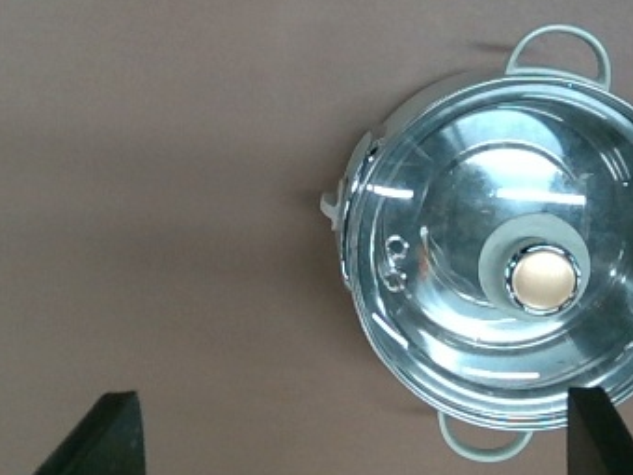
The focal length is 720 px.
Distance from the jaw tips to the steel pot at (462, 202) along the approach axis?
Around 393 millimetres.
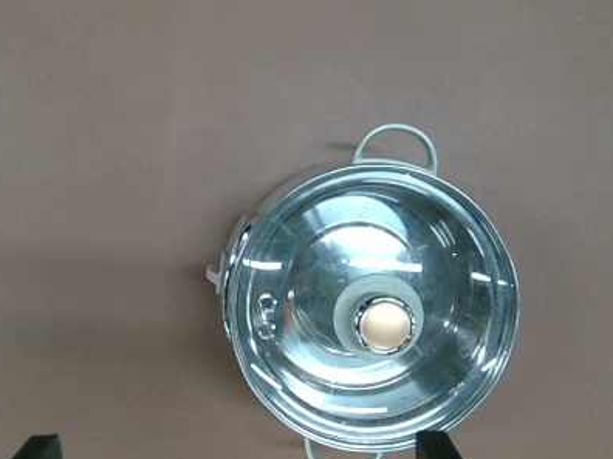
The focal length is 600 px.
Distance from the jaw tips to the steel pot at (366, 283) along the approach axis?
Around 297 millimetres.
